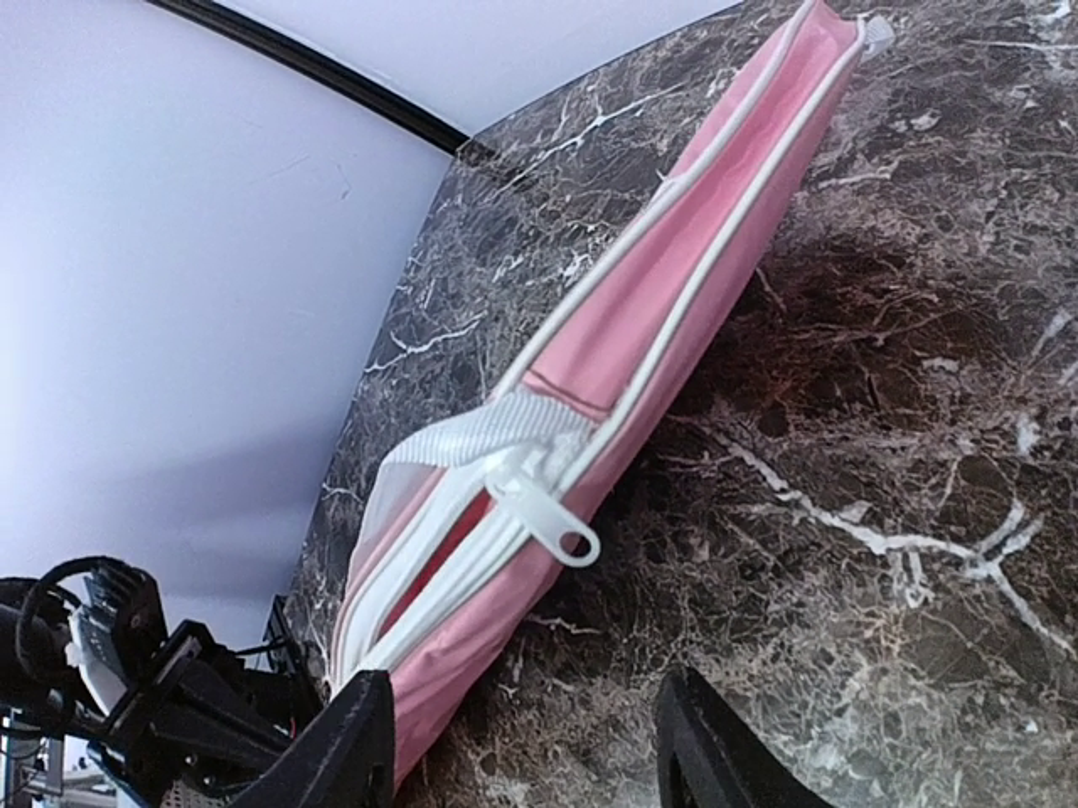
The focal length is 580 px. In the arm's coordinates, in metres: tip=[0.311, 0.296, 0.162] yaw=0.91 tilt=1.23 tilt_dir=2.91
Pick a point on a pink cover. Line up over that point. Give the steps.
Pink cover: pixel (821, 42)
Where the gripper would land: (839, 687)
Error right in the picture ≈ 0.096 m, after correcting for the viewing angle (in raw pixels, the point is left of the landing spot)
Error up in the picture ≈ 0.129 m
Picture right, in the arm's axes = (cos(yaw), sin(yaw)) = (cos(0.91), sin(0.91)) = (0.614, 0.790)
Picture up, in the arm's axes = (-sin(yaw), cos(yaw)) = (-0.790, 0.614)
Move = error right × picture right + error up × picture up = 0.096 × (0.614, 0.790) + 0.129 × (-0.790, 0.614) = (-0.043, 0.155) m
Target = tip + move = (0.311, 0.296) + (-0.043, 0.155) = (0.268, 0.451) m
Length of the move = √((-0.043)² + 0.155²) = 0.161 m
Lined up to begin with (within 0.02 m)? 0.161 ≥ 0.02, so no
